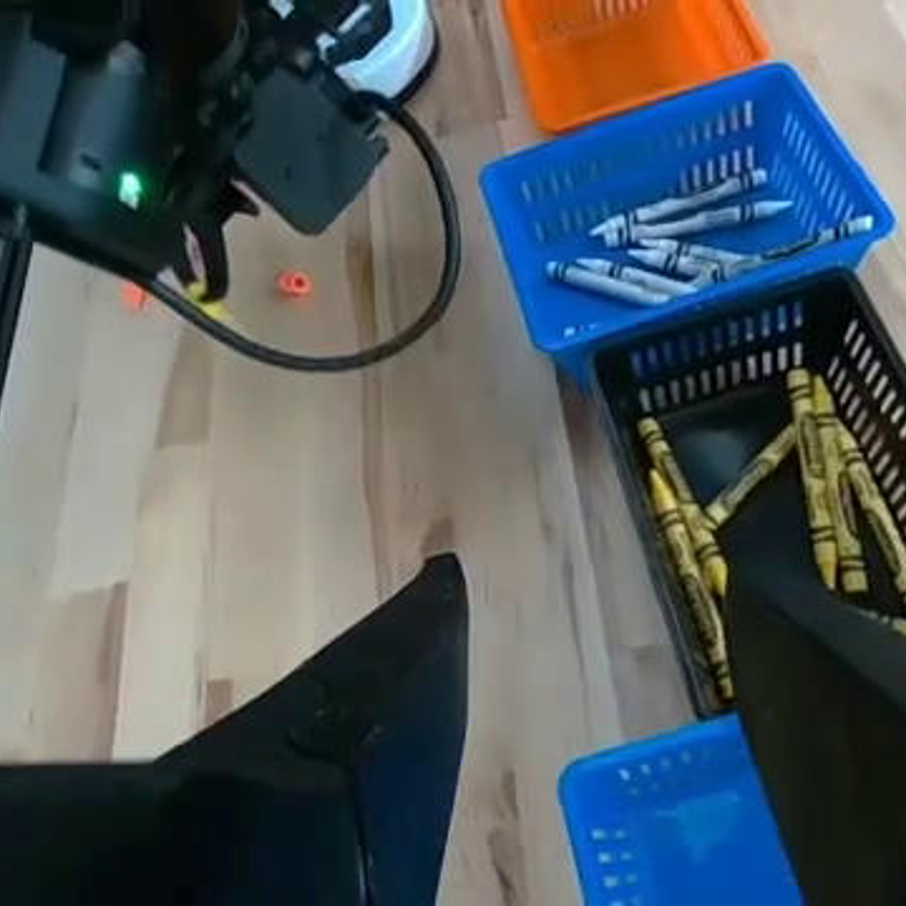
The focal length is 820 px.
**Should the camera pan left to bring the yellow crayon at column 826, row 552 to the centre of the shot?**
No

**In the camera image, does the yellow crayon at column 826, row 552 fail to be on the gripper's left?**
Yes

